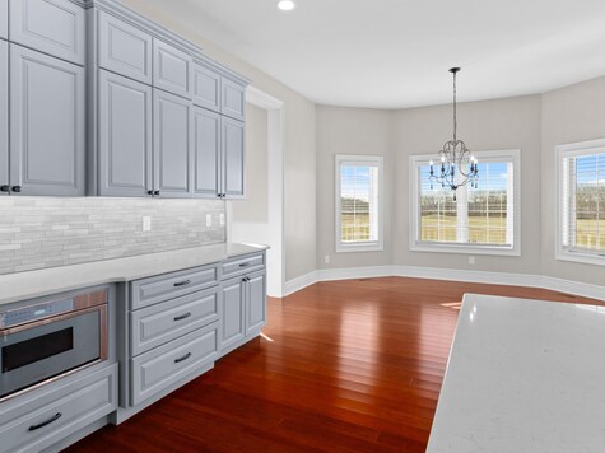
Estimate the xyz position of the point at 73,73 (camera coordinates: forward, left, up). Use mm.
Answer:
(2362, 1415, 948)

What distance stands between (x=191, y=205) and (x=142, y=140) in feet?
3.71

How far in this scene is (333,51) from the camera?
4.41 metres

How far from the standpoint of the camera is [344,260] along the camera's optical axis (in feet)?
22.8

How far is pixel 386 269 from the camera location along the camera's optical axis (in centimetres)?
726

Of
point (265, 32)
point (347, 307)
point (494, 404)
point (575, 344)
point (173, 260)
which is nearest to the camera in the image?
point (494, 404)

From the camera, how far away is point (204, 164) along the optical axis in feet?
11.5

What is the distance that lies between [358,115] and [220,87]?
12.4 ft

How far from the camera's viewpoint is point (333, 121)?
6.82m

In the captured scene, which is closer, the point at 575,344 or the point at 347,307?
the point at 575,344

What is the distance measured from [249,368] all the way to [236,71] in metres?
3.03

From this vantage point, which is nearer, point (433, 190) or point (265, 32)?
point (265, 32)

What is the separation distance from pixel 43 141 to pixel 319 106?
5.12 meters

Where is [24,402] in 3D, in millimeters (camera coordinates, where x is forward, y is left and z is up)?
(1971, 1383, -875)

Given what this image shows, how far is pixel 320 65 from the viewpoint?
4.84 meters

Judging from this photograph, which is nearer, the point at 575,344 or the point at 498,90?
the point at 575,344

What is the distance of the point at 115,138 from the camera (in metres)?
2.61

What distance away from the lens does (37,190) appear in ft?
7.18

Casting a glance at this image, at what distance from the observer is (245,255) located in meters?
3.70

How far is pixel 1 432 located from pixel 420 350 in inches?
123

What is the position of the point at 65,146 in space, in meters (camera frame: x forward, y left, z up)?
(2.33, 1.43, 0.48)

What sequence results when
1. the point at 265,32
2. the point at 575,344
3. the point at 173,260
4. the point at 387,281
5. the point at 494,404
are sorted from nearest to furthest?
1. the point at 494,404
2. the point at 575,344
3. the point at 173,260
4. the point at 265,32
5. the point at 387,281

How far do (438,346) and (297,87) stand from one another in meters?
3.98
